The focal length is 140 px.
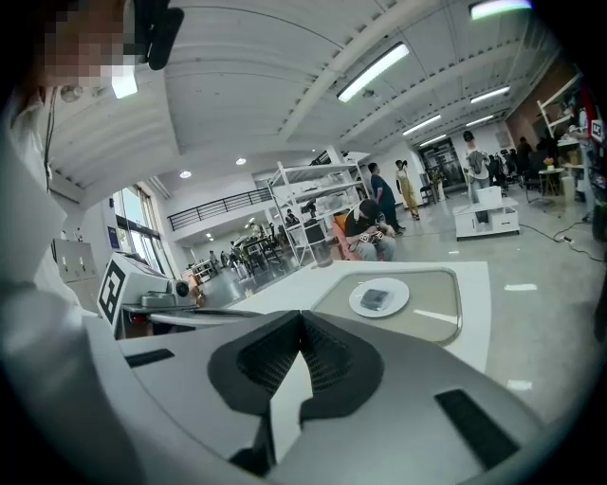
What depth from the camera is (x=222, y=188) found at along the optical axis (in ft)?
17.798

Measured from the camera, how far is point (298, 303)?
0.477 metres

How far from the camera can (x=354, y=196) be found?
10.417 ft

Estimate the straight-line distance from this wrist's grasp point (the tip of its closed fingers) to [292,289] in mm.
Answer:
532

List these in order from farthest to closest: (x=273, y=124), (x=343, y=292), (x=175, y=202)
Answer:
1. (x=175, y=202)
2. (x=273, y=124)
3. (x=343, y=292)

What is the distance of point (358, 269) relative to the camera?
0.547 meters

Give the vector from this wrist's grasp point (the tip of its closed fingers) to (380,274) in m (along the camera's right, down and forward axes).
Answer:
(0.271, 0.066, 0.336)

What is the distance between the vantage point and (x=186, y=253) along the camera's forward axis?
5241 millimetres

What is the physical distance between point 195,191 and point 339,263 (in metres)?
6.804

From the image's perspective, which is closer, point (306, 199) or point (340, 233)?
point (340, 233)

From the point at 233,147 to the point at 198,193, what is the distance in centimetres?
437.0

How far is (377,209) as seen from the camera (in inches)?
59.36

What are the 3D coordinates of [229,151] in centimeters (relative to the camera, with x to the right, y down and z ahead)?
(-128.1, -155.0, 211.9)

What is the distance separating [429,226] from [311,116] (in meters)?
3.428

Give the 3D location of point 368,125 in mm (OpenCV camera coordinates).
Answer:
(1634, -2845, 2827)

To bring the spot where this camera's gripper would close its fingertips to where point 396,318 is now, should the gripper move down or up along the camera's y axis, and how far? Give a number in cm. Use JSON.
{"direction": "down", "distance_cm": 11.4}

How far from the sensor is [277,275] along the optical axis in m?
2.715

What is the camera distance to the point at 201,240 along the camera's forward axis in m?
5.287

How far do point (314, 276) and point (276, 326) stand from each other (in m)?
0.599

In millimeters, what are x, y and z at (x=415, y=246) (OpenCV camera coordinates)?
(1924, 130, 2066)

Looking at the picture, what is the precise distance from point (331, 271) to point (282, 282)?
0.268 metres

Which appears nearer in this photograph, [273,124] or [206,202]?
[273,124]

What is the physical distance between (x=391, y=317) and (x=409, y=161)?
20.911ft

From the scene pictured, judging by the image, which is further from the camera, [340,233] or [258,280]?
[258,280]

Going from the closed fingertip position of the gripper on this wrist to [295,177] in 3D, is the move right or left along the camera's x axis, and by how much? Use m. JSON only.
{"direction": "left", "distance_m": 0.131}

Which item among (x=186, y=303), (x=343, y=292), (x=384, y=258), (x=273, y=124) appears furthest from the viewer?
(x=273, y=124)

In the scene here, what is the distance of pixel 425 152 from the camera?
428.3cm
